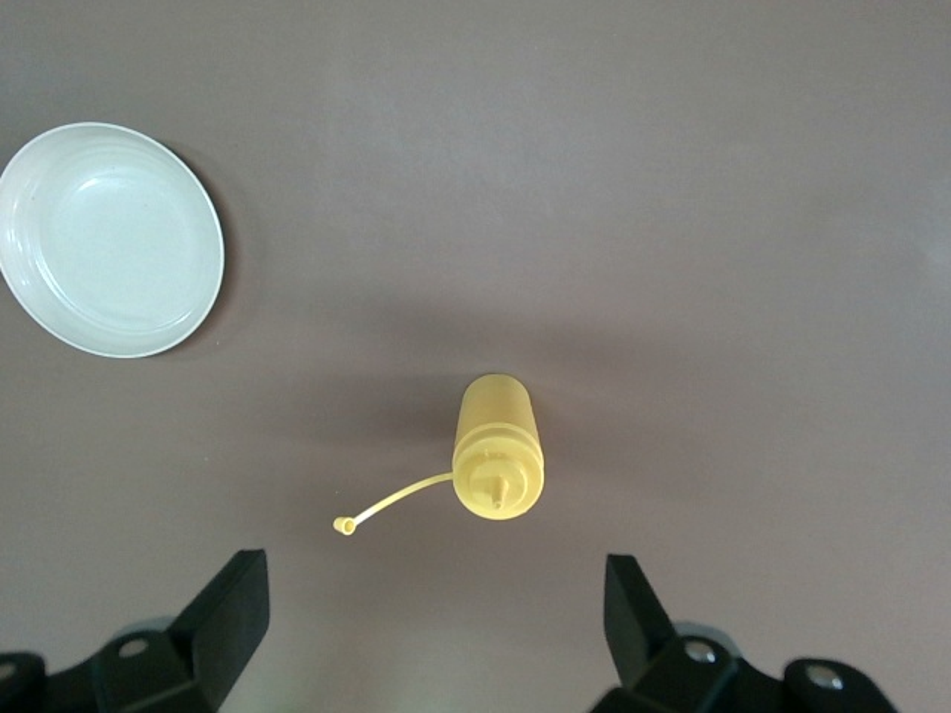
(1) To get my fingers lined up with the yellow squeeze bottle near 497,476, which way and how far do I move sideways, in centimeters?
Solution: Around 2.4 centimeters to the right.
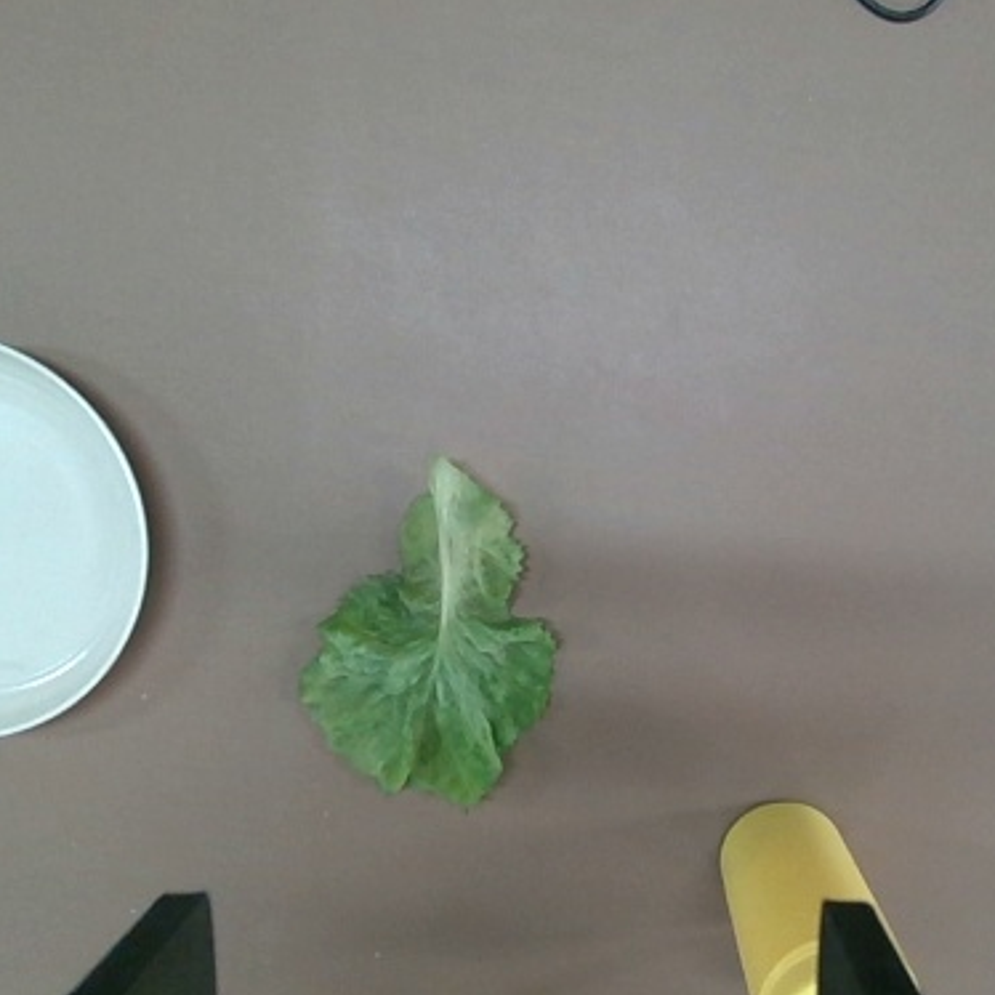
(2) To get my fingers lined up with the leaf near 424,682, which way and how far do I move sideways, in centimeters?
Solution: Around 7.0 centimeters to the left.
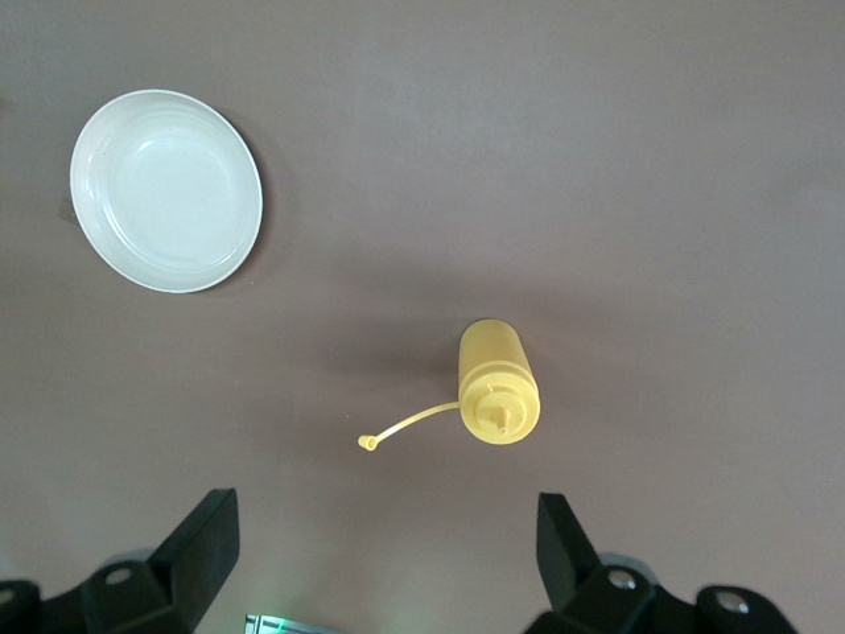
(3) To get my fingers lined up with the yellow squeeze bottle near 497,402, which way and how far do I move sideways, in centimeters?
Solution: Around 6.7 centimeters to the right.
